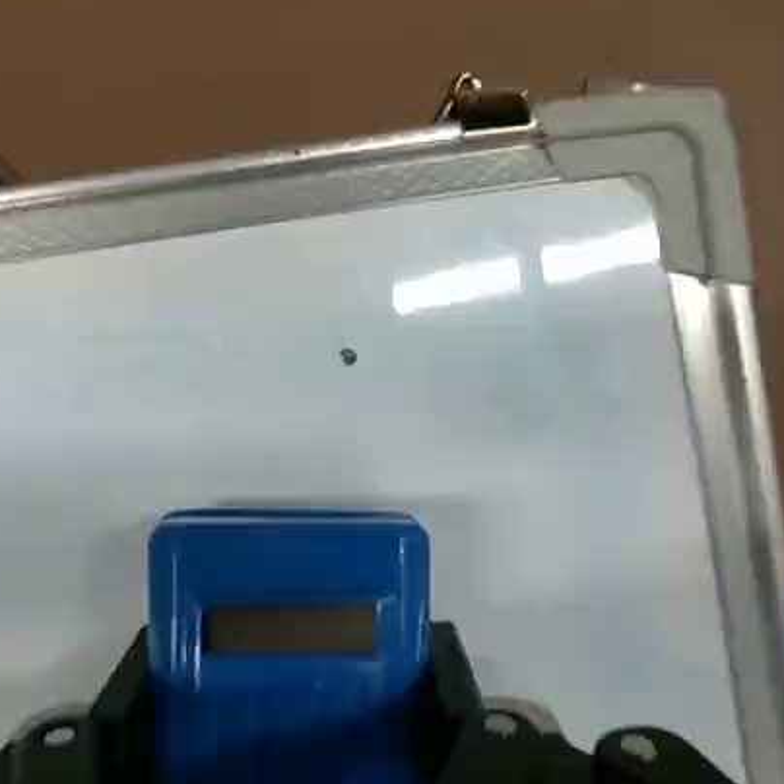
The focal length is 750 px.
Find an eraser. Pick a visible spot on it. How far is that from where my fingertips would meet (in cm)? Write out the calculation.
Where the fingertips would meet: pixel (302, 648), depth ≈ 15.6 cm
Eraser: pixel (288, 647), depth ≈ 13.1 cm
Forward = object depth − fingertip depth = 13.1 − 15.6 = -2.5 cm
Right of the fingertips ≈ -0.1 cm
Down from the fingertips ≈ -0.9 cm
Straight-line distance = √(forward² + right² + down²) = √((-2.5)² + (-0.1)² + (-0.9)²) = 2.7 cm
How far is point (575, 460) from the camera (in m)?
0.173
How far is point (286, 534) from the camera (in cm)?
13.2
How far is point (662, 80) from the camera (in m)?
0.186
